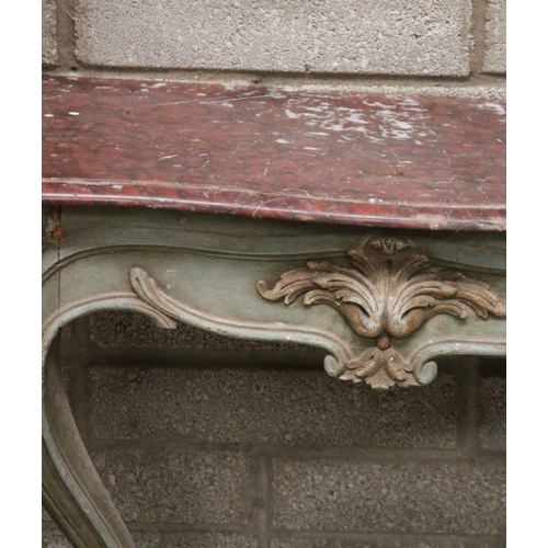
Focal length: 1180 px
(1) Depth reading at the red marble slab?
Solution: 110.0 cm
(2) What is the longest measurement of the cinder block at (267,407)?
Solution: 47.1 cm
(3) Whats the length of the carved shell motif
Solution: 21.6 cm
